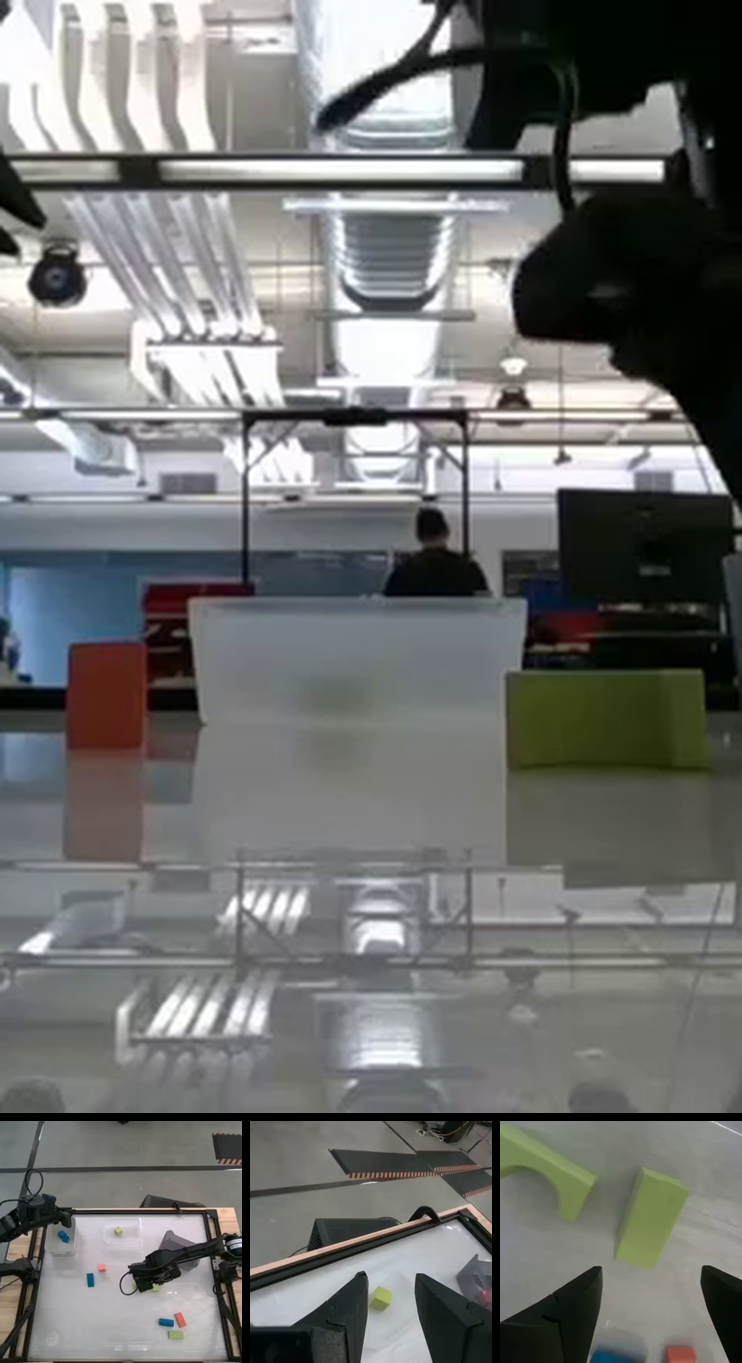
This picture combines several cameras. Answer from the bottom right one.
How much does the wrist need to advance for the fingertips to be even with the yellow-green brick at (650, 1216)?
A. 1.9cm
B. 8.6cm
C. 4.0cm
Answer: C
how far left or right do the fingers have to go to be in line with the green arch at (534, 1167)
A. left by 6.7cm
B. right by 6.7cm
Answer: A
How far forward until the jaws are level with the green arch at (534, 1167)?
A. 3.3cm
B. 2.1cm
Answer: A
